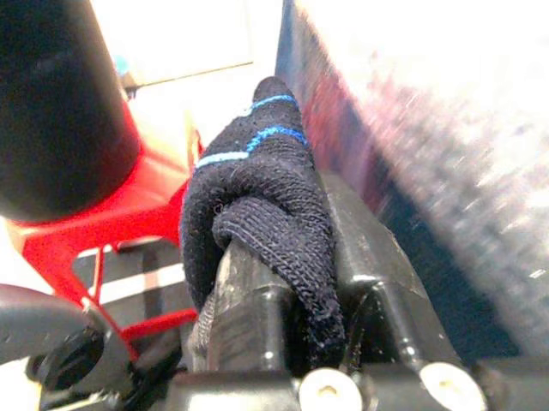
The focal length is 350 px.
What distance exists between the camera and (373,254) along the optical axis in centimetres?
6.1

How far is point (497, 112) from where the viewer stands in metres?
0.091

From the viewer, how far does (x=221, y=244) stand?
0.065 m

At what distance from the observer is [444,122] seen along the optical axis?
0.355 feet

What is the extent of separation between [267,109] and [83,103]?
37.4cm

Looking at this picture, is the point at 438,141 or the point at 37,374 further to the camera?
the point at 37,374

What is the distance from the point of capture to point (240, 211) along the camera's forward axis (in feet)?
0.207

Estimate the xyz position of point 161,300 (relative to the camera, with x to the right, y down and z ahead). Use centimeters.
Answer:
(-29.4, 26.1, 90.2)

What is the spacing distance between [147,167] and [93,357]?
0.290 metres

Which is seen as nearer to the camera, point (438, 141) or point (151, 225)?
point (438, 141)

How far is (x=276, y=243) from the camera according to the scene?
5.8 centimetres

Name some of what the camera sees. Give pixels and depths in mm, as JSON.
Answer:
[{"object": "dark knitted sock", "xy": [256, 223], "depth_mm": 60}]

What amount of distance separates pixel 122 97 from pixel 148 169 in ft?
0.342

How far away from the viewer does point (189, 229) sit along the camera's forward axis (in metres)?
0.072

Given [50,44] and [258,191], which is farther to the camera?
[50,44]

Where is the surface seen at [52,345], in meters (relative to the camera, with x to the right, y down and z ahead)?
(-0.282, 0.184, 0.440)

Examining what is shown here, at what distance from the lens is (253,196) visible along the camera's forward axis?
65 millimetres

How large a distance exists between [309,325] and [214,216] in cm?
2.7
